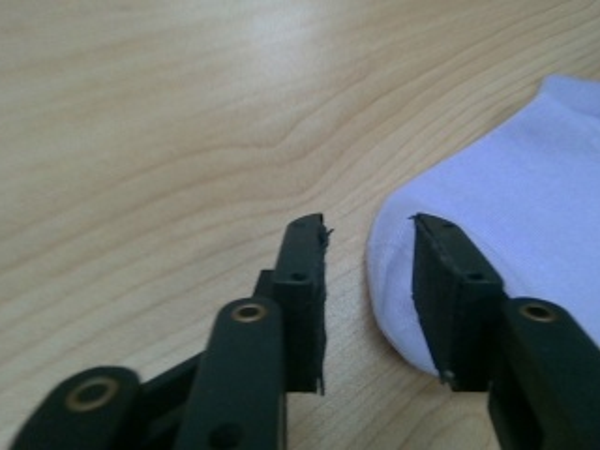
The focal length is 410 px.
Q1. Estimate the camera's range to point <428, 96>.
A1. 178 millimetres.

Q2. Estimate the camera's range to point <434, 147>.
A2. 163 millimetres.

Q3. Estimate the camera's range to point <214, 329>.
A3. 69 millimetres.

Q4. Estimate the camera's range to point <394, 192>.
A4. 151 millimetres.

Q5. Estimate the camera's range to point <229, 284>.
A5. 131 millimetres.

